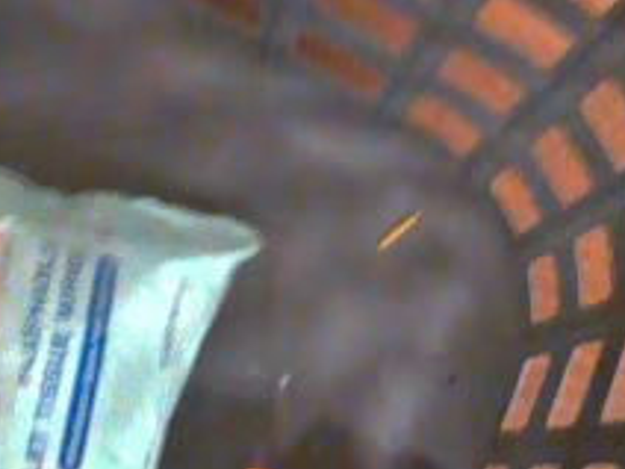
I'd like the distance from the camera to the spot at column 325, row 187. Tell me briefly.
0.268 m, roughly.
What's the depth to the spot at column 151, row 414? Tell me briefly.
Roughly 0.215 m from the viewpoint.
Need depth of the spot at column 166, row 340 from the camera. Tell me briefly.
Approximately 0.221 m.
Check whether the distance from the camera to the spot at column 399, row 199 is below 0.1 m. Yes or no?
no
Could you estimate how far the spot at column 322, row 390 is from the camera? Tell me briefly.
Roughly 0.253 m from the viewpoint.
